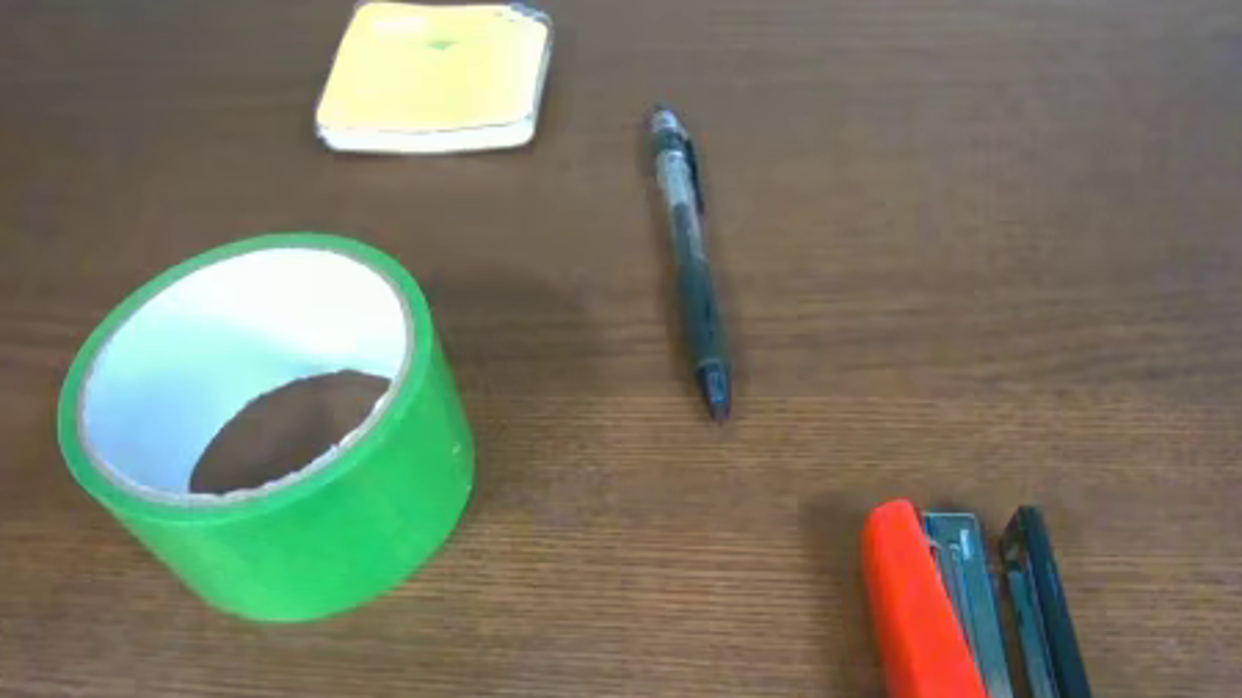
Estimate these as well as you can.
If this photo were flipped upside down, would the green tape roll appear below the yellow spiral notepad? no
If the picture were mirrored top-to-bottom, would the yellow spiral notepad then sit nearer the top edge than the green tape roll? no
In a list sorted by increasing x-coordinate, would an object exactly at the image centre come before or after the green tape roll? after
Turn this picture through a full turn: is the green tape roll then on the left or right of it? left
